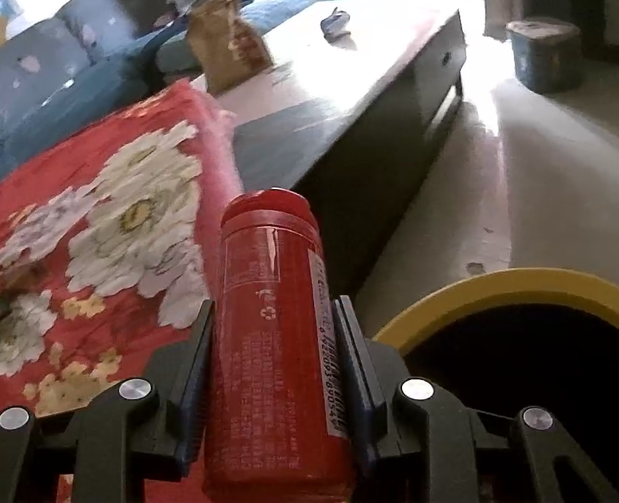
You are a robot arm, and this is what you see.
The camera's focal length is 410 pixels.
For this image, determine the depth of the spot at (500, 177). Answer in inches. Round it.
43 inches.
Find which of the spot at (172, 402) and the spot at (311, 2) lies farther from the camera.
The spot at (311, 2).
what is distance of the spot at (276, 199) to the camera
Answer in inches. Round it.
5 inches.
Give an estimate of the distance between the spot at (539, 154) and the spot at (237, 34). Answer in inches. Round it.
38 inches.
